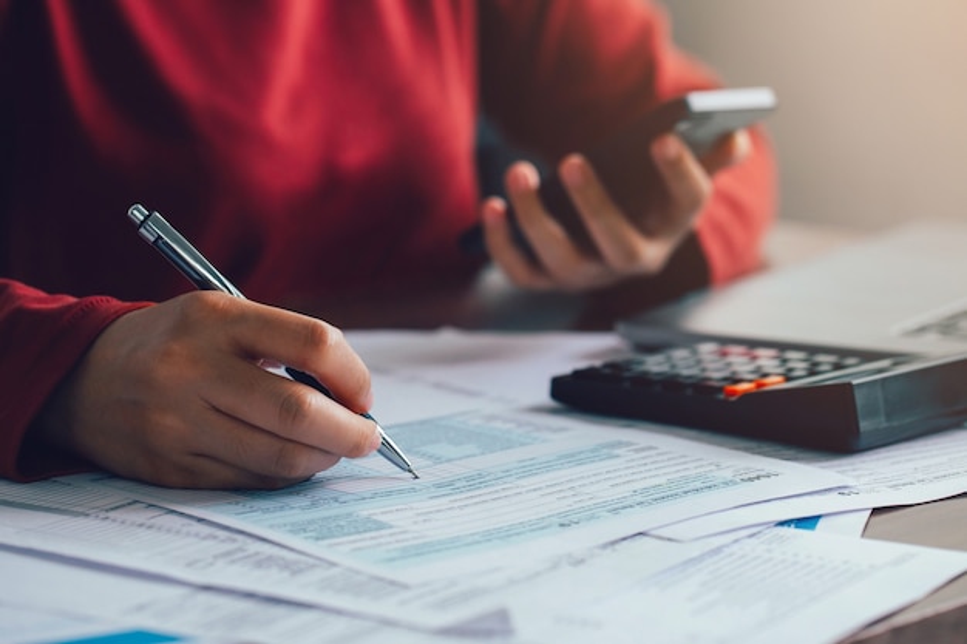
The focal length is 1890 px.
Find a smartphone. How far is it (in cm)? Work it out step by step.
Position in the image: (635, 158)
Opposite edges: (471, 254), (765, 87)
Span in the image = √((765 − 471)² + (254 − 87)²) = 338 px
Real span ≈ 15.0 cm
Distance = focal length × real span ÷ span in the image = 1890 × 15.0 ÷ 338 = 83.9 cm
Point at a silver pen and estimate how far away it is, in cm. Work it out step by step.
Position in the image: (218, 281)
Opposite edges: (132, 207), (419, 476)
Span in the image = √((419 − 132)² + (476 − 207)²) = 393 px
Real span ≈ 12.0 cm
Distance = focal length × real span ÷ span in the image = 1890 × 12.0 ÷ 393 = 57.7 cm
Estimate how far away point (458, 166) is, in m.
1.074
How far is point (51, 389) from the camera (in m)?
0.582
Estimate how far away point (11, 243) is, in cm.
88.4
